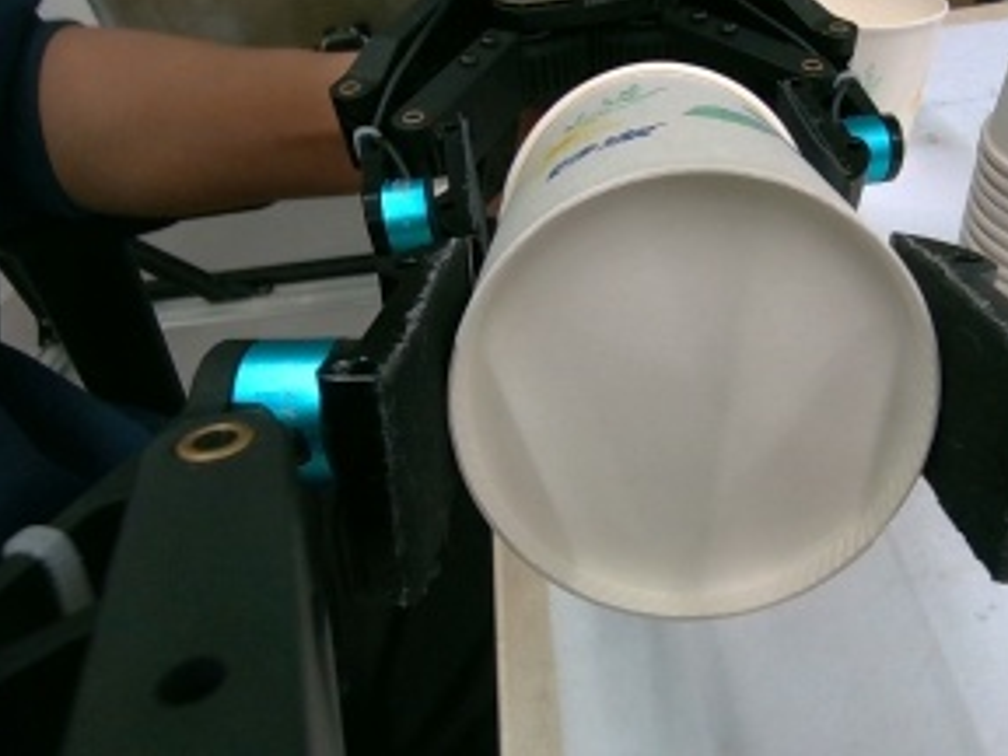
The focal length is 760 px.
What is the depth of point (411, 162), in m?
0.17
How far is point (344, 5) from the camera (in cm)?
236.1
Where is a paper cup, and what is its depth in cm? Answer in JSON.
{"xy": [694, 365], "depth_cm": 8.2}
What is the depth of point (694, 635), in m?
0.22
